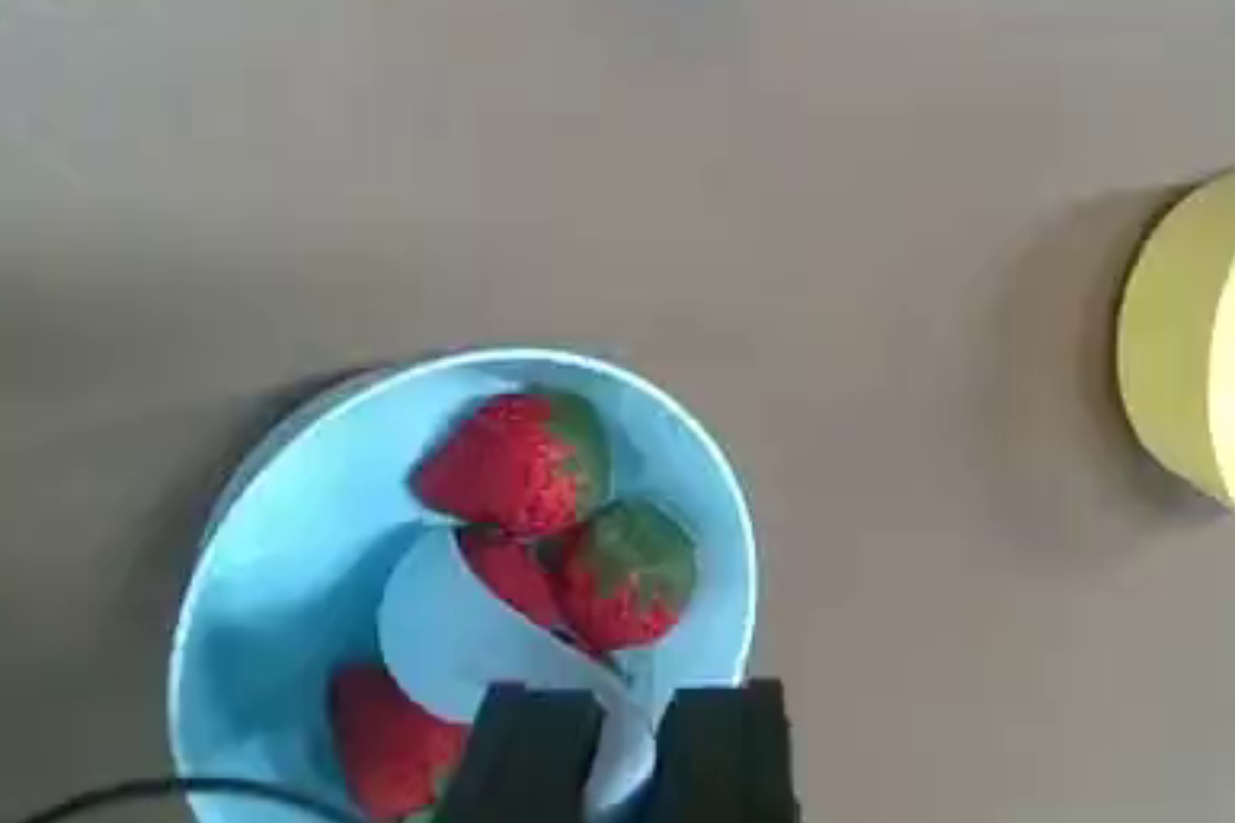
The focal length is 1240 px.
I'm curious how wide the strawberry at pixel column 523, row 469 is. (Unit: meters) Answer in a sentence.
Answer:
I'd estimate 0.039 m.
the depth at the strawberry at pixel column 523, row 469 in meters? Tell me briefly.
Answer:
Somewhere near 0.249 m.
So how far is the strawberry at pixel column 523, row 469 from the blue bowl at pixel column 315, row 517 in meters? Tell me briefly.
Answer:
Best guess: 0.045 m.
